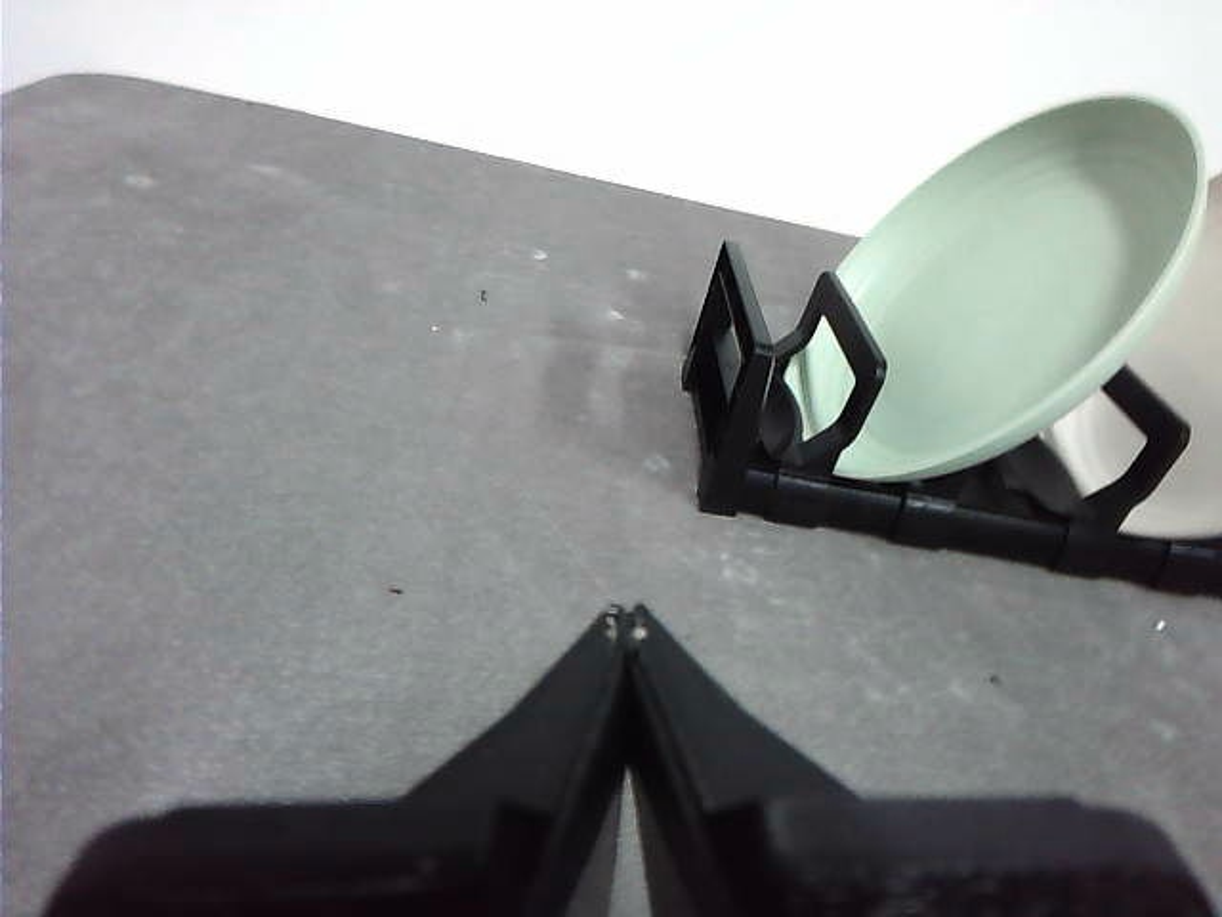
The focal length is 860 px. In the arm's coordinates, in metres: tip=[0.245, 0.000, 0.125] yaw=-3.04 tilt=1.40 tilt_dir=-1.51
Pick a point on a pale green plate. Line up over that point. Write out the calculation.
Pale green plate: at (1012, 281)
Going straight down, the gripper lands: below the picture
Gap right in the picture ≈ 0.174 m
Gap up in the picture ≈ 0.281 m
Picture right, in the arm's axes = (cos(yaw), sin(yaw)) = (cos(-3.04), sin(-3.04)) = (-0.995, -0.101)
Picture up, in the arm's axes = (-sin(yaw), cos(yaw)) = (0.101, -0.995)
Move = gap right × picture right + gap up × picture up = 0.174 × (-0.995, -0.101) + 0.281 × (0.101, -0.995) = (-0.145, -0.297) m
Target = tip + move = (0.245, 0.000) + (-0.145, -0.297) = (0.100, -0.297) m
Length of the move = √((-0.145)² + (-0.297)²) = 0.331 m
Lined up already (within 0.02 m)? 0.331 ≥ 0.02, so no
